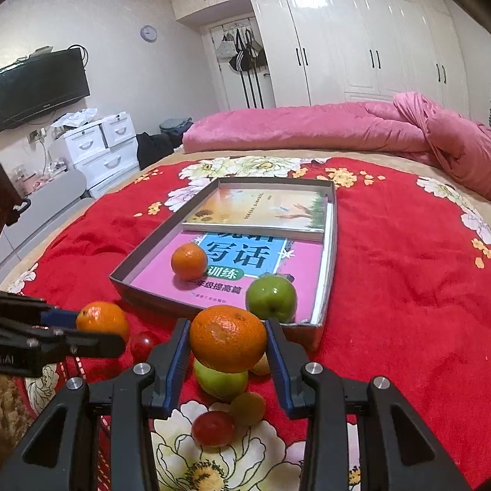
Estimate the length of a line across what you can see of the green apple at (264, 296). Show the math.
True span ≈ 4.0 cm
Endpoints: (245, 294), (296, 301)
Span in the image = √((296 − 245)² + (301 − 294)²) = 51 px
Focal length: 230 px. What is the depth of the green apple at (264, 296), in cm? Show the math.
Depth = focal length × true span / span in the image = 230 × 4.0 / 51 = 18.0 cm
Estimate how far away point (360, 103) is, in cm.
86.1
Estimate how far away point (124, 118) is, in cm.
128.9
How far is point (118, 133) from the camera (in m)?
1.292
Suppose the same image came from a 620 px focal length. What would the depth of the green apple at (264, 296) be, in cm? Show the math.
Depth = focal length × true span / span in the image = 620 × 4.0 / 51 = 48.6 cm
